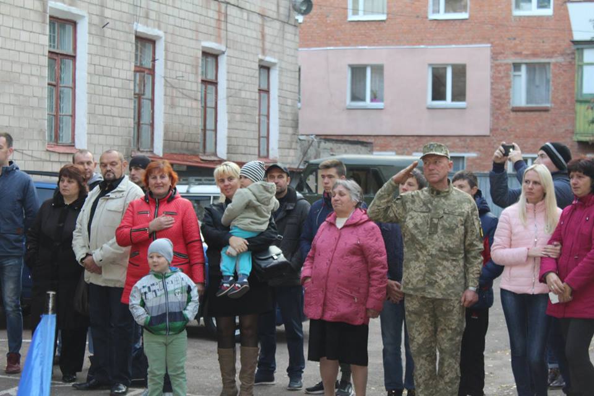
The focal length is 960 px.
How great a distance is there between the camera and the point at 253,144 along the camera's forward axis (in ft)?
75.2

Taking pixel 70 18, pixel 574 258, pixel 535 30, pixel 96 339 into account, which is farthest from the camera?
pixel 535 30

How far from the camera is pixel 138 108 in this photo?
1958 centimetres

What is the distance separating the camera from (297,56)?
2423 centimetres

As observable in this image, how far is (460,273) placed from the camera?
283 inches

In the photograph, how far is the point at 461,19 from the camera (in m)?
34.5

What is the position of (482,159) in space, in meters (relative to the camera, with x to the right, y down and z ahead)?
(6.59, -1.35, 34.28)

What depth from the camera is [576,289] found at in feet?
22.7

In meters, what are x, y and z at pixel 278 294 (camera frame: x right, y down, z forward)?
(-0.17, 0.90, 9.07)

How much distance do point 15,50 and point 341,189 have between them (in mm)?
10324

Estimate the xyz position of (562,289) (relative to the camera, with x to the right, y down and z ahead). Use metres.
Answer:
(1.92, 0.66, 6.97)

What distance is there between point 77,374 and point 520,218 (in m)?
4.50

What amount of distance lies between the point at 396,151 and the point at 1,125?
812 inches

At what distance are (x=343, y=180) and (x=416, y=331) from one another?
4.54 feet

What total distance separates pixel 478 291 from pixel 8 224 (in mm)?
4570

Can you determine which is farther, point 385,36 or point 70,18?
point 385,36

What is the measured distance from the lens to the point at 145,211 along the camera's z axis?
8016 millimetres

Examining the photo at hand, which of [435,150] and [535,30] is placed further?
[535,30]

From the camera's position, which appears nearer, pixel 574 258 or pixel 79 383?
pixel 574 258

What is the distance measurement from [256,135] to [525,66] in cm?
1481

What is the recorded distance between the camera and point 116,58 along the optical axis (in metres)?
18.5

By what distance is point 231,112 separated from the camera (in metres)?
22.0

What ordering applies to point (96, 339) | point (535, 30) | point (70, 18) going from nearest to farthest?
point (96, 339) → point (70, 18) → point (535, 30)
